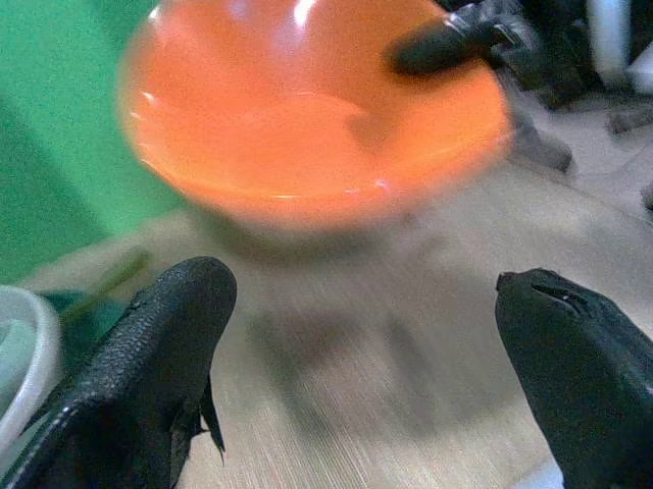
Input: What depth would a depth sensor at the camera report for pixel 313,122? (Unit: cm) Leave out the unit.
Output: 24.7
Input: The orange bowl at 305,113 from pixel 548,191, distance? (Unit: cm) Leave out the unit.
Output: 20.4
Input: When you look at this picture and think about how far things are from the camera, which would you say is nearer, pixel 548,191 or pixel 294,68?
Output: pixel 294,68
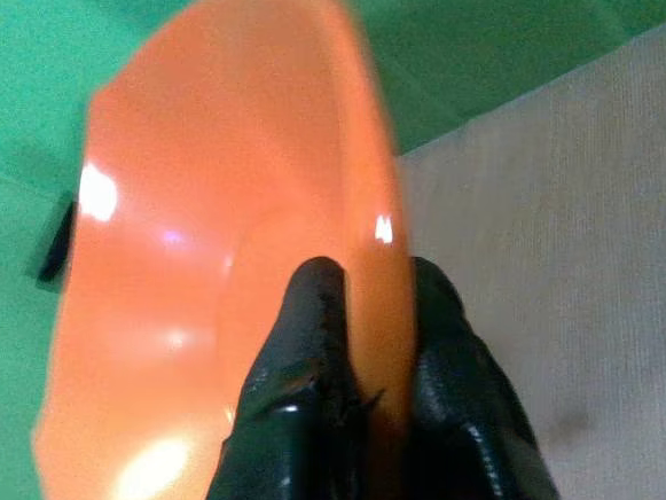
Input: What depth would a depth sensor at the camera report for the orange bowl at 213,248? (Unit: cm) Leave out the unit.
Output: 19.5
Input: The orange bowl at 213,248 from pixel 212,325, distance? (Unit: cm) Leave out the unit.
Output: 3.3
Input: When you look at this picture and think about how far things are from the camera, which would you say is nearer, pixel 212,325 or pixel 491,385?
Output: pixel 491,385
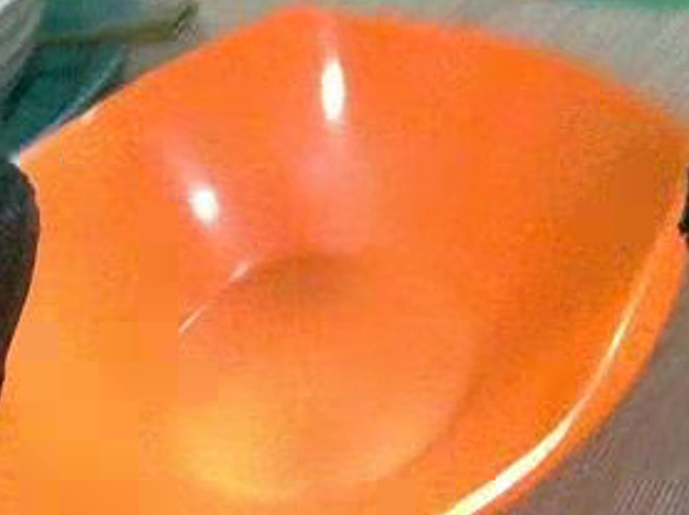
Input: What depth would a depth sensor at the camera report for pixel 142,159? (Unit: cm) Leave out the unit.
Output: 30.5
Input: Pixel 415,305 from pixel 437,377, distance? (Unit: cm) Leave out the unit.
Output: 2.6
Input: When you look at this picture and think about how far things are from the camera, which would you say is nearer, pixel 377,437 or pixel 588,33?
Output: pixel 377,437
